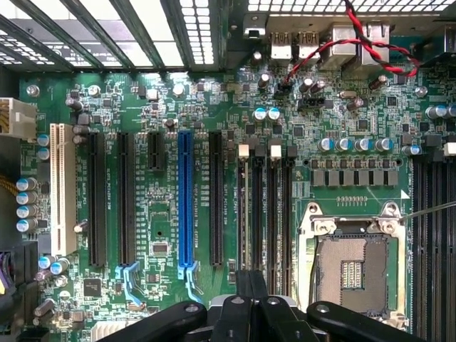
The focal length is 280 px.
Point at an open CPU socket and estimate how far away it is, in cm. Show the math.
Position in the image: (353, 268)
Endpoints: (297, 266), (404, 265)
Apparent span = sqrt((404 - 297)**2 + (266 - 265)**2) = 107 px
Actual span ~ 7.7 cm
Distance = focal length * actual span / apparent span = 280 * 7.7 / 107 = 20.1 cm
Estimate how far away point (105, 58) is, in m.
0.177
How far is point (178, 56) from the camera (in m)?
0.172
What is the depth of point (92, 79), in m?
0.194
